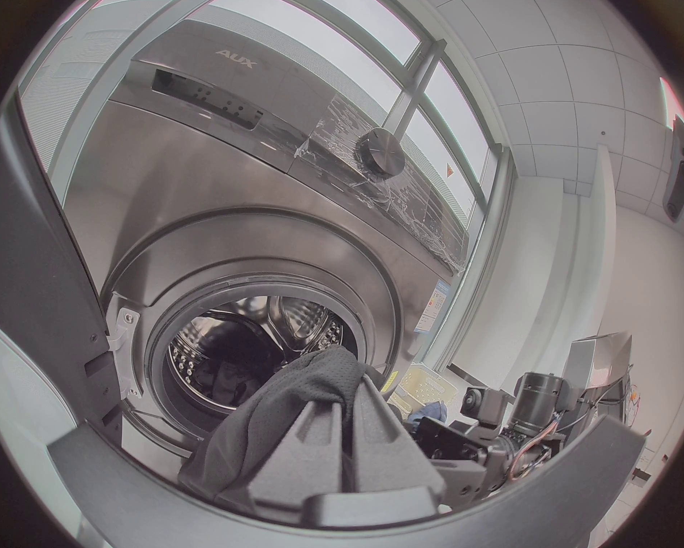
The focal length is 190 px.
(1) From where this photo was taken, how far away is point (383, 225), in cm?
Solution: approx. 22.5 cm
(2) From where this photo was taken, how far away is point (382, 321), in cm?
Solution: approx. 29.2 cm
(3) From where this photo was taken, how far away is point (188, 386), in cm?
Solution: approx. 23.0 cm
